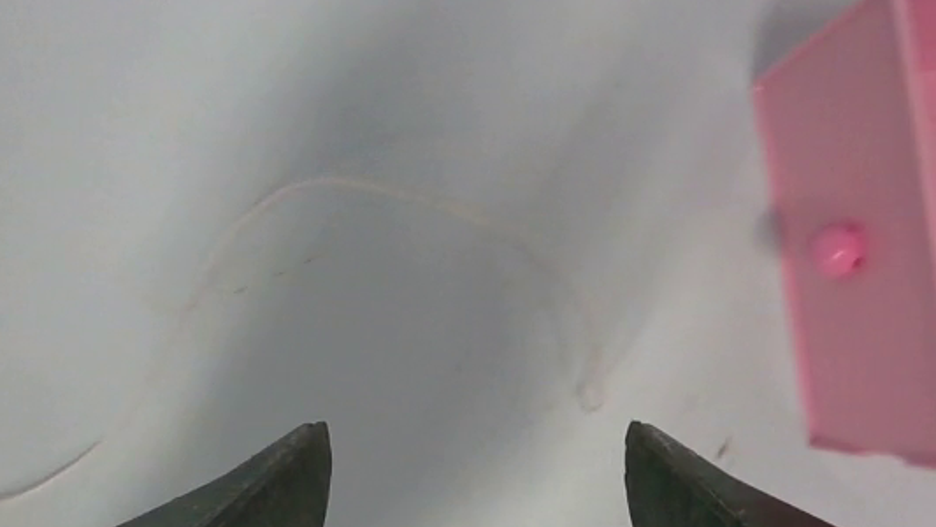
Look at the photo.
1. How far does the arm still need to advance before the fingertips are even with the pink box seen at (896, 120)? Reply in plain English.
Around 10.9 cm to go.
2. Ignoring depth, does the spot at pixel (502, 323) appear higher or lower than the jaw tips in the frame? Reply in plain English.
In the frame, the spot at pixel (502, 323) appears higher than the jaw tips.
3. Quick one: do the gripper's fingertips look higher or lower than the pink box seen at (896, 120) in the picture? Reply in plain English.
The gripper's fingertips are lower in the picture.
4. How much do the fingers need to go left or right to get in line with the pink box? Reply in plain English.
13.0 cm to the right.
